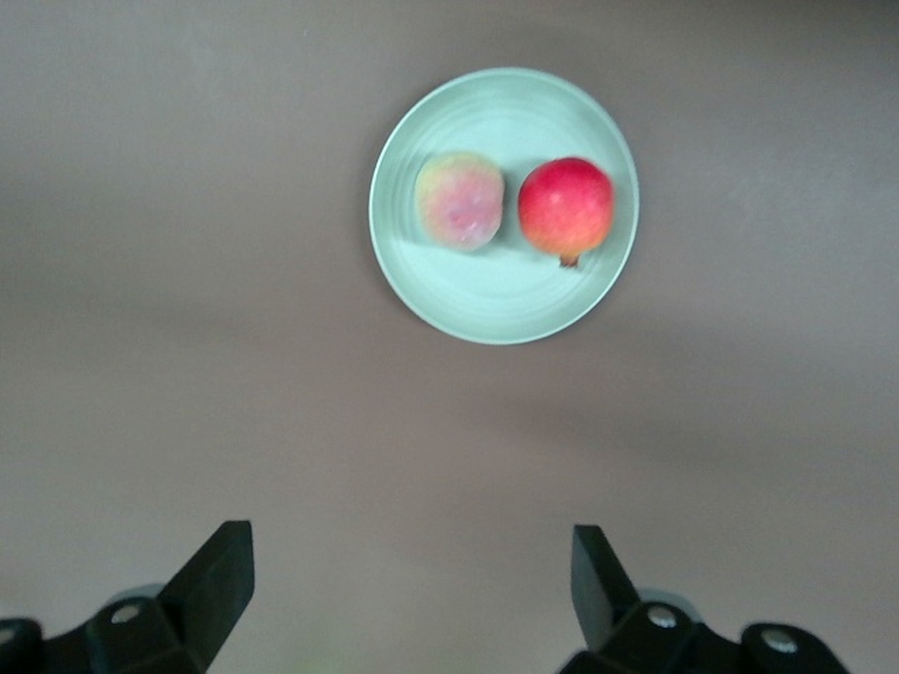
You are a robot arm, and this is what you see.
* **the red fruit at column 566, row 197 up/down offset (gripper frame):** 137 millimeters up
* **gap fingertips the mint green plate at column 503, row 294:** 353 millimeters
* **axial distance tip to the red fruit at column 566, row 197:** 259 millimeters
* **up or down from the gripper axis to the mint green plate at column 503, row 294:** up
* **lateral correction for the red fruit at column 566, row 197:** right
